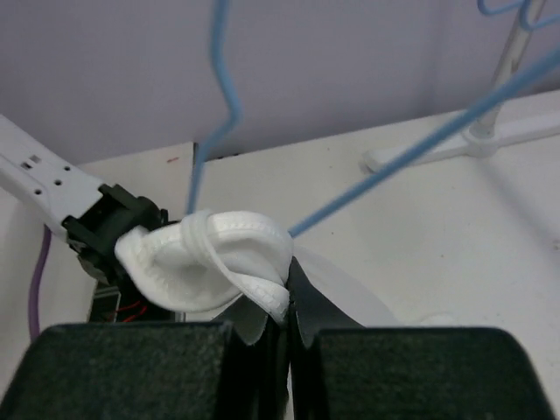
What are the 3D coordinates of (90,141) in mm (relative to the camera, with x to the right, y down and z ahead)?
(-351, -133, 609)

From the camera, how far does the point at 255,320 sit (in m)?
0.08

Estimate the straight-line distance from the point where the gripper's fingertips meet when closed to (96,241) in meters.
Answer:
0.25

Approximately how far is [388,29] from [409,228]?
0.33 m

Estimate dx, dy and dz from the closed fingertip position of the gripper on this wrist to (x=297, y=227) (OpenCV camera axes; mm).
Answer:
(15, -1, 316)

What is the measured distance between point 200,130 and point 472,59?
504 mm

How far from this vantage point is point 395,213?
1.576 ft

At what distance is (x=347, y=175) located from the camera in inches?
21.43

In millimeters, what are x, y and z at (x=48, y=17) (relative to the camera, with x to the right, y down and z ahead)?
(-324, -270, 463)

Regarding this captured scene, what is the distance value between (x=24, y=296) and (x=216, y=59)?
438 millimetres

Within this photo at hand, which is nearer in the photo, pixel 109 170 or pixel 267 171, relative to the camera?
pixel 267 171

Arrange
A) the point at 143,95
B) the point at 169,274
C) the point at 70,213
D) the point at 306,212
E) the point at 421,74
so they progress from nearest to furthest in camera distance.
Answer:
the point at 169,274 → the point at 70,213 → the point at 306,212 → the point at 143,95 → the point at 421,74

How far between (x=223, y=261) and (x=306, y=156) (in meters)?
0.51

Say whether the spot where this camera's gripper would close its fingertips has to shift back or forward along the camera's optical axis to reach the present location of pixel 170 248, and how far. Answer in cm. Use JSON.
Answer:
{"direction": "back", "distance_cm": 5.3}

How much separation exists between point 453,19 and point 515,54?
0.17 m

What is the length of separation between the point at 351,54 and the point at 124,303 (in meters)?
0.51

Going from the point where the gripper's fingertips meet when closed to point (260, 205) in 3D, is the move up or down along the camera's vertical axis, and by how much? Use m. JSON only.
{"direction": "up", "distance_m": 0.034}

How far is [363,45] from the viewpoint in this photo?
1.833 feet

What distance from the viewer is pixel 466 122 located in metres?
0.54

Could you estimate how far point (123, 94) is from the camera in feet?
1.83

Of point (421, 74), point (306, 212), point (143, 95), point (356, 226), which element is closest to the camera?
point (356, 226)

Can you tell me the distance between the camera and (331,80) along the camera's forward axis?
0.59 metres

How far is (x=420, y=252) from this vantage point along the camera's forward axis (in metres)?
0.43

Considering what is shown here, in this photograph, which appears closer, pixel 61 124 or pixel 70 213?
pixel 70 213

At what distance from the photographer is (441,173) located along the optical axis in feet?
1.70

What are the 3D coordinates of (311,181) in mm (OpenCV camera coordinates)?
(39, -54, 547)
